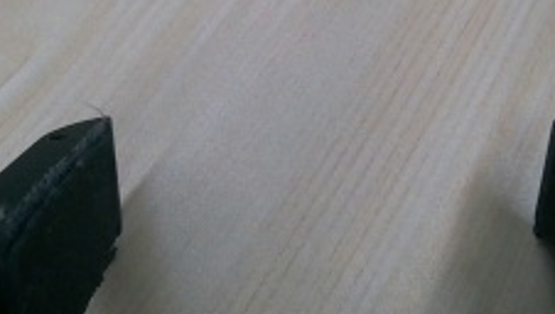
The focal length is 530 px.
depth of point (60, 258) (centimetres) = 7
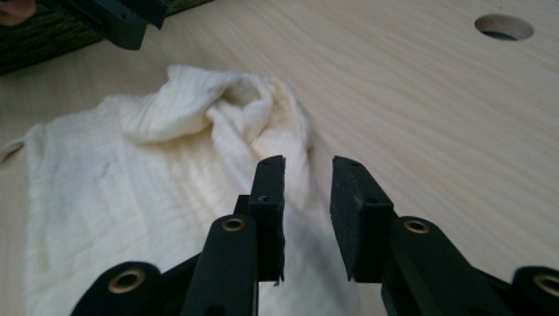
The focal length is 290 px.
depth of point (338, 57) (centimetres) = 26
